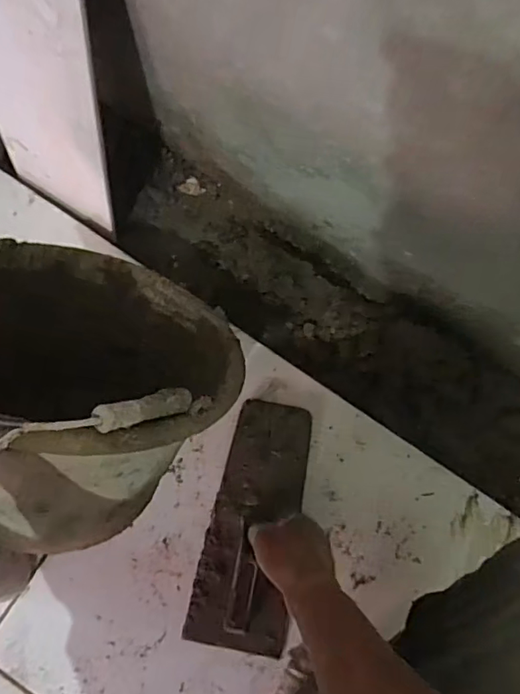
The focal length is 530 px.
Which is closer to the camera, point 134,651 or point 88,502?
point 88,502

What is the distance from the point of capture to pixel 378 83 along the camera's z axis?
1.136 ft

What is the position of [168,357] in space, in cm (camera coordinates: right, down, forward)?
(-10.2, 1.2, 59.1)

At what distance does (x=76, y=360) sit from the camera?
0.560 meters

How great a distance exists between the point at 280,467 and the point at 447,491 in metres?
0.212

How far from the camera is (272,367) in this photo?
2.222ft

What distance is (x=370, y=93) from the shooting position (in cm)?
36.1

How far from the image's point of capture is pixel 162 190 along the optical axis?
74.8cm

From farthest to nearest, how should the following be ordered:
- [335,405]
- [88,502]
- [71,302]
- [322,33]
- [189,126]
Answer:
[335,405] > [189,126] > [71,302] > [88,502] > [322,33]

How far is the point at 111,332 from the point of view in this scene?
1.877 feet

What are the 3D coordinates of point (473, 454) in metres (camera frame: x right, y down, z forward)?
(0.287, 0.144, 0.708)

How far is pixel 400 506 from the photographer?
0.658m

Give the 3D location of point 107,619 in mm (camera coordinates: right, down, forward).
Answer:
(-184, 329, 639)

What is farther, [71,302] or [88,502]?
[71,302]

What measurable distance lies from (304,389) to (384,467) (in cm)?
13.8

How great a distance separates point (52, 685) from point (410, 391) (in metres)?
0.570

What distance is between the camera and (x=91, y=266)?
0.556 m

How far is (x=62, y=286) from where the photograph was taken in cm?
54.4

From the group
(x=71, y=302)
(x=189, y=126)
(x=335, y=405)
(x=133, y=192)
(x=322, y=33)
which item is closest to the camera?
(x=322, y=33)

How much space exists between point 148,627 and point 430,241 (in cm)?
54.9

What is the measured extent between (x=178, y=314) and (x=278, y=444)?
0.205 m

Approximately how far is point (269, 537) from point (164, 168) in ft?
1.685
